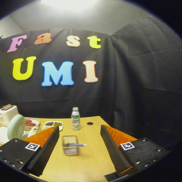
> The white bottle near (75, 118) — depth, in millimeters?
approximately 521 mm
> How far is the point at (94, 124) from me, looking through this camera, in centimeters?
approximately 64.7 cm
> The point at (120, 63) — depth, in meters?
approximately 0.925 m
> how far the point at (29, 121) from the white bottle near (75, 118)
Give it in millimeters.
approximately 438 mm
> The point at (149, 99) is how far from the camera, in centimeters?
approximately 62.1 cm
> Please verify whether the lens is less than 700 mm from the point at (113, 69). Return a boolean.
false
